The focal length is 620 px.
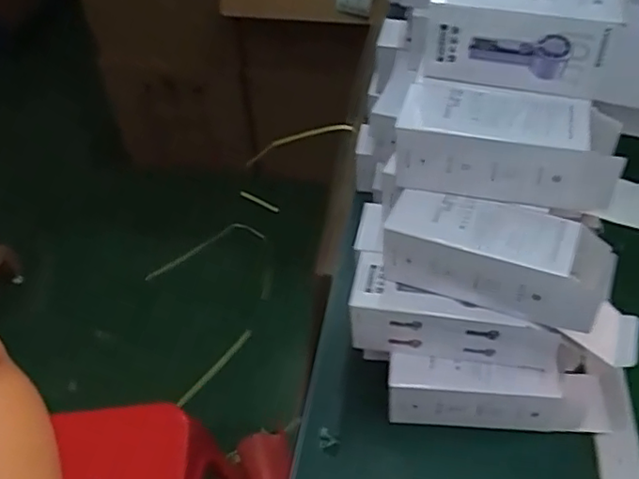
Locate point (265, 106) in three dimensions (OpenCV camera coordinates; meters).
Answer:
(-0.165, -0.409, 1.915)

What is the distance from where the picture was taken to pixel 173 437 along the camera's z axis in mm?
995

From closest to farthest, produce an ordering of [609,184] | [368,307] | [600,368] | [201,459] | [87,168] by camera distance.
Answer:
[609,184] < [368,307] < [600,368] < [201,459] < [87,168]

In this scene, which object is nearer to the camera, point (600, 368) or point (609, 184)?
point (609, 184)

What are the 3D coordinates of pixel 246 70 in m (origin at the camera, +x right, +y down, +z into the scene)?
(-0.213, -0.496, 1.836)

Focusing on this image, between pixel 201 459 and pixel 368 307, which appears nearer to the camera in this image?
pixel 368 307

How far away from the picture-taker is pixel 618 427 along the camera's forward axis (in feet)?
1.996

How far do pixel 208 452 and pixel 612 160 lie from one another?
2.730 ft

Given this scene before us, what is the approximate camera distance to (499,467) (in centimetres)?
60.9

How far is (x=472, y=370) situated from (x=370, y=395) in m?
0.129

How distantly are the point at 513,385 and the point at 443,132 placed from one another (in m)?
0.254

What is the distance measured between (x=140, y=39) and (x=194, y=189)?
89.2 centimetres

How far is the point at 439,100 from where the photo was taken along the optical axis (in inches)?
22.54

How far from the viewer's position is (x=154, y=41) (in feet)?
6.270

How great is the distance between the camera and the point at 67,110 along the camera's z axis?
2.591 meters

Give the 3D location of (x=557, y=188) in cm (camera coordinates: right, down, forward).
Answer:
(20.8, -4.5, 52.8)

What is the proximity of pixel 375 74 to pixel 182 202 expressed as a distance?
6.827ft

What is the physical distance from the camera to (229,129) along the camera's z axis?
2.045 meters

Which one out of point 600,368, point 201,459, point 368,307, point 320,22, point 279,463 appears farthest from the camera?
point 320,22

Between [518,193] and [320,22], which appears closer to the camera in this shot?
[518,193]

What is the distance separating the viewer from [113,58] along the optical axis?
2.049 meters

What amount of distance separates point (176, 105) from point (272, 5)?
2.096ft

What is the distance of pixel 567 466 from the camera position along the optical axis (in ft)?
1.970
